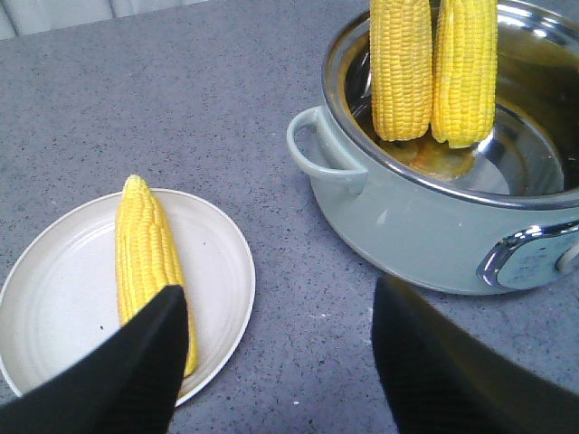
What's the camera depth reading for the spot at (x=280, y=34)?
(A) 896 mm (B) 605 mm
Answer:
B
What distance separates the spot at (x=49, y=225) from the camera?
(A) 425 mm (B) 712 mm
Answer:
A
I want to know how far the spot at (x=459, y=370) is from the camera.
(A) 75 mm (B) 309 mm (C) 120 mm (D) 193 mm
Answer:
A
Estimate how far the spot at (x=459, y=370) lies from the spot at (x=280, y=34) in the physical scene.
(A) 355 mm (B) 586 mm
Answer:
B
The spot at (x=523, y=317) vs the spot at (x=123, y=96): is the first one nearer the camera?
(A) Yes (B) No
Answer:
A
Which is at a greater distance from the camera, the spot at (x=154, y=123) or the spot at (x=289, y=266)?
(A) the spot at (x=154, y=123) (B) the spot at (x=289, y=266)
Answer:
A
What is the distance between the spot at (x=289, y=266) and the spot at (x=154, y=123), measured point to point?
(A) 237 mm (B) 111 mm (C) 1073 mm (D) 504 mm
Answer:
A
